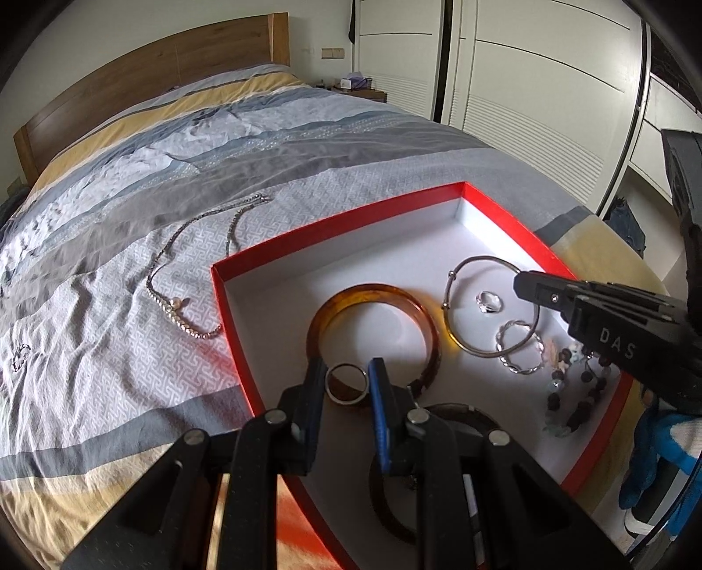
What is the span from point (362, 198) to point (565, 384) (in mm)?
225

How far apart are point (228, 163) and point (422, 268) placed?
300 millimetres

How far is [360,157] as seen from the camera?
0.298 metres

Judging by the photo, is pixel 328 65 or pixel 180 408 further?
pixel 328 65

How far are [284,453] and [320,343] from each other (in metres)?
0.081

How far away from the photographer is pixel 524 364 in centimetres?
14.0

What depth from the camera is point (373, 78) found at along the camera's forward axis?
1327 mm

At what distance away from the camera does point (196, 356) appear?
0.138 meters

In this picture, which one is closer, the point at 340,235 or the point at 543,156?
the point at 340,235

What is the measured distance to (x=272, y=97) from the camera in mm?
750

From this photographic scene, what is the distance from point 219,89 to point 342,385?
133.5 cm

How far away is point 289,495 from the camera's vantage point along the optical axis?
0.317ft

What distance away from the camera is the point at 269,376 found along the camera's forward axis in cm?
13.4

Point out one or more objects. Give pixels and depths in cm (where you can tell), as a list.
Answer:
- red box (334,219): 16.4 cm
- small metal ring (347,384)
- chain necklace (193,259)
- amber bangle (373,329)
- bed (132,184): 32.3 cm
- silver bangle (456,303)

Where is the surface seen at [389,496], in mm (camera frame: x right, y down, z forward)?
(19, 93, 98)

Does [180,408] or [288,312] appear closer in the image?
[180,408]

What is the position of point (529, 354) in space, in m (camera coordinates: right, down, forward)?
(0.118, 0.039, 0.144)

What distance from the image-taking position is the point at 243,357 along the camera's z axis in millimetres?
113
